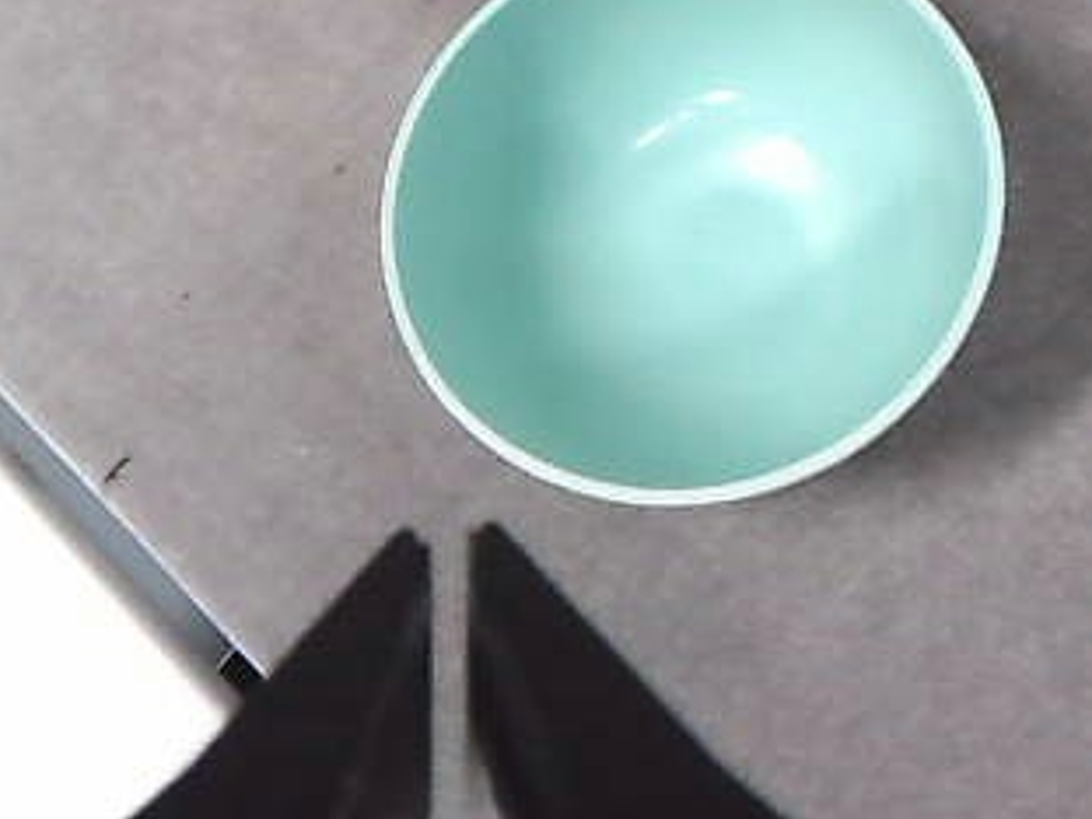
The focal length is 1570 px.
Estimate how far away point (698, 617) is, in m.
0.329
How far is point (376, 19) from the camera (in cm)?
40.5
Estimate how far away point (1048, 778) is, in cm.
29.7
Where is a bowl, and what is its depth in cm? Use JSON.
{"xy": [698, 180], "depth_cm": 35.9}
